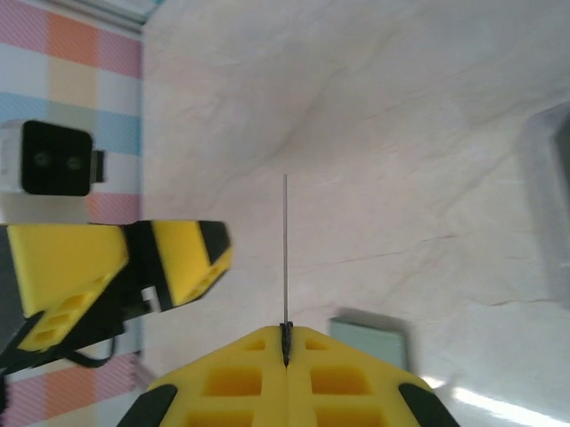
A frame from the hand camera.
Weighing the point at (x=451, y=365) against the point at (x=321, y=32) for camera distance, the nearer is the point at (x=451, y=365).
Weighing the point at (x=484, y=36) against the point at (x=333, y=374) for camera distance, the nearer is the point at (x=333, y=374).
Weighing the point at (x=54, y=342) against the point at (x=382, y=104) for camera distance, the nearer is the point at (x=54, y=342).
